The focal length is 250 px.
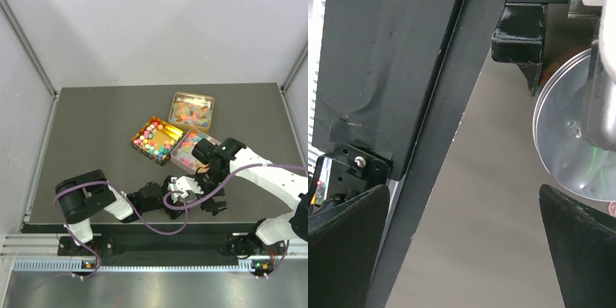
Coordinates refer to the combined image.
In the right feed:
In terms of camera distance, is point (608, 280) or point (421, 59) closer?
point (608, 280)

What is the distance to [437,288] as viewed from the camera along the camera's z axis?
35.1 cm

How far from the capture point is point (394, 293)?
380 mm

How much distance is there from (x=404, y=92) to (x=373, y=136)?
0.063 meters

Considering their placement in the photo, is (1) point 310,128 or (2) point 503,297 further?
(2) point 503,297

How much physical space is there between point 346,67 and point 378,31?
0.169 ft

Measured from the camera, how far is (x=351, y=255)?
10.2cm

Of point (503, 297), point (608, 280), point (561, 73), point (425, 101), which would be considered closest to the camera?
point (608, 280)

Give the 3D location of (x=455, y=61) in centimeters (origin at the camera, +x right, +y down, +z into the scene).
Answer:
(-0.6, -9.0, 24.4)

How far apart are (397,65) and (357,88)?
5.1 cm

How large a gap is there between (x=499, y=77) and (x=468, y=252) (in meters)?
0.211

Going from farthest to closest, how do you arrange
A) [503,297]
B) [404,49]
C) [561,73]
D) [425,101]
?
[503,297] > [425,101] > [404,49] > [561,73]

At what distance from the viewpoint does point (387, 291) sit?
397mm

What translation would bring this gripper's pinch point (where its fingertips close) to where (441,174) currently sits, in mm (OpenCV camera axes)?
(-24, 2, 131)

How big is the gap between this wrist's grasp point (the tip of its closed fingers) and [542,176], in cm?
12.8

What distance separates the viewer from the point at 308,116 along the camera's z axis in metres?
0.289

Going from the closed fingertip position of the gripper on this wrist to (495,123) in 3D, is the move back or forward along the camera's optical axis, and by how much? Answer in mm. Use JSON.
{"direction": "forward", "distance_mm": 93}

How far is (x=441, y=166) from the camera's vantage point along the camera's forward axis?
291 mm

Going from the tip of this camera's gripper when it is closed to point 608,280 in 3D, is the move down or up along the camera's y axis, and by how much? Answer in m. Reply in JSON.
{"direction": "down", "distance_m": 0.018}

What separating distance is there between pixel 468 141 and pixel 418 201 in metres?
0.113

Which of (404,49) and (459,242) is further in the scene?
(459,242)

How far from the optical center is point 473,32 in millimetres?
229

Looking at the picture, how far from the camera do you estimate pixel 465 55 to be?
239 millimetres

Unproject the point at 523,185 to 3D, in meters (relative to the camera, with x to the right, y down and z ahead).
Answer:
(0.064, 0.033, 0.259)

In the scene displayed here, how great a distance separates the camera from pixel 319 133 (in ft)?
0.952

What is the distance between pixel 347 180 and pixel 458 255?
16.5cm

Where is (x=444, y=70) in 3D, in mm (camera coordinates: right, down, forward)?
(-17, -82, 251)
